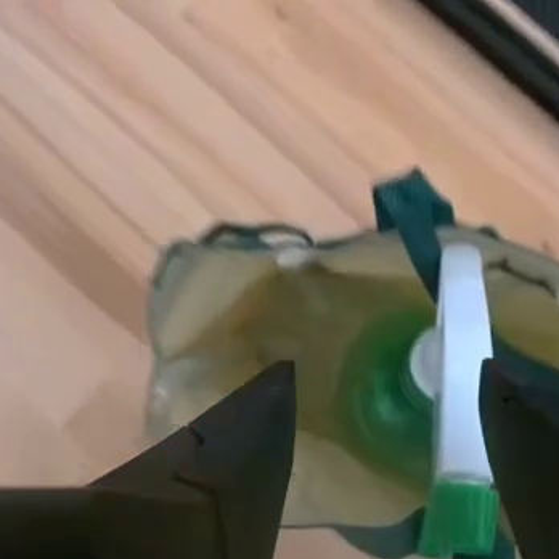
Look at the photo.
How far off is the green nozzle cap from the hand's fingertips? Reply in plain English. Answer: approx 3.9 cm
